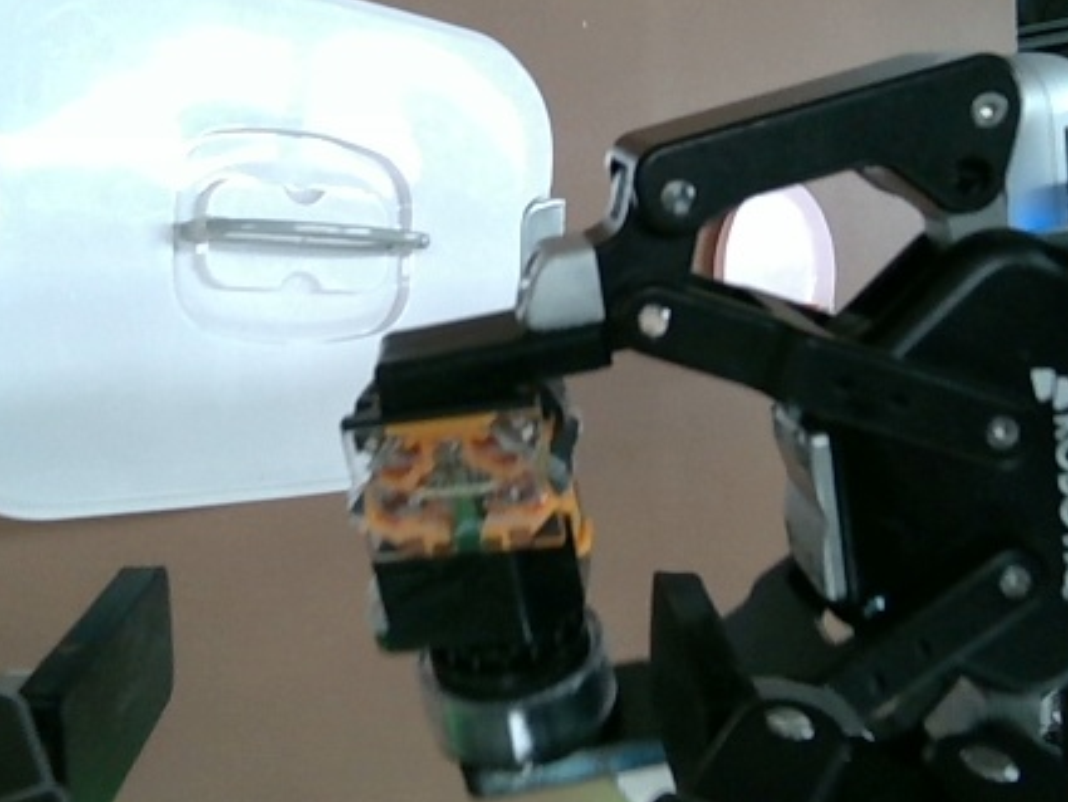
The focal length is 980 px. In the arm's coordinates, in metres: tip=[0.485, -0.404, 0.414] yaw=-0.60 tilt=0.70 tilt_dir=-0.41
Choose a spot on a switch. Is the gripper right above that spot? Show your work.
Switch: at (463, 516)
Where the gripper would land: (409, 638)
Offset right in the picture ~ 0.003 m
Offset up in the picture ~ 0.021 m
Picture right, in the arm's axes = (cos(yaw), sin(yaw)) = (cos(-0.60), sin(-0.60)) = (0.825, -0.565)
Picture up, in the arm's axes = (-sin(yaw), cos(yaw)) = (0.565, 0.825)
Move = offset right * picture right + offset up * picture up = 0.003 * (0.825, -0.565) + 0.021 * (0.565, 0.825) = (0.014, 0.016) m
Target = tip + move = (0.485, -0.404) + (0.014, 0.016) = (0.499, -0.388) m
Distance to move = sqrt(0.014**2 + 0.016**2) = 0.021 m
Lined up (within 0.02 m)? 0.021 >= 0.02, so no
